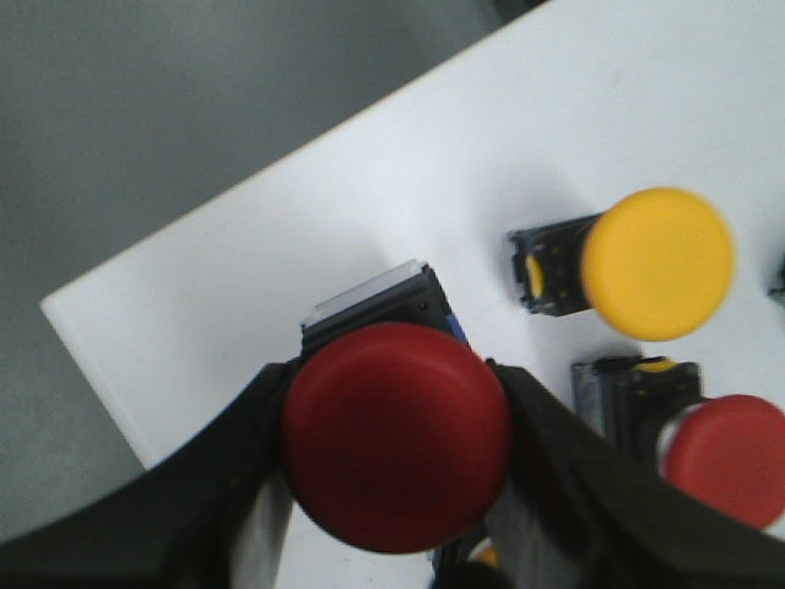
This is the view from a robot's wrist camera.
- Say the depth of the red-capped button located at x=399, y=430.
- about 3.9 in
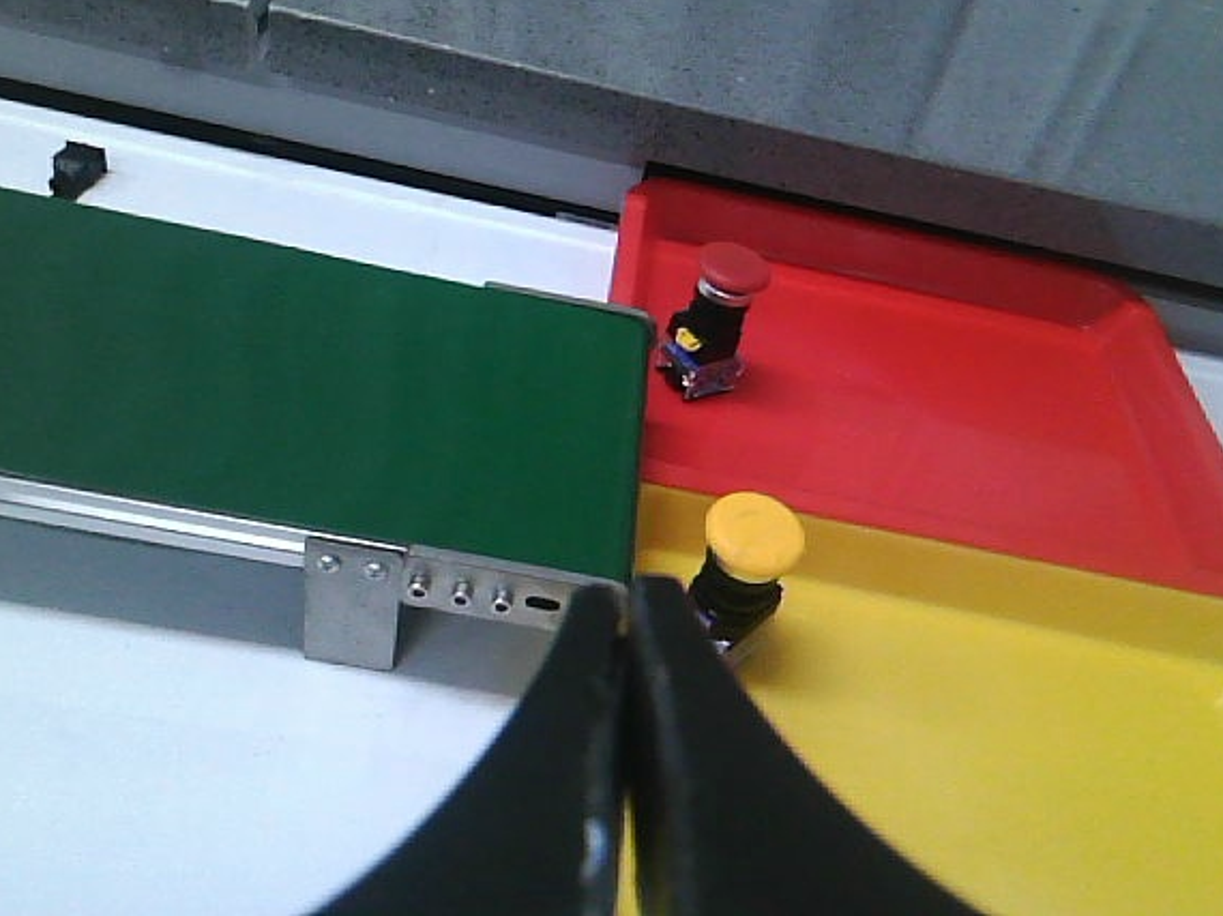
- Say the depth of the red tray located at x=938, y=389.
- about 23.2 in
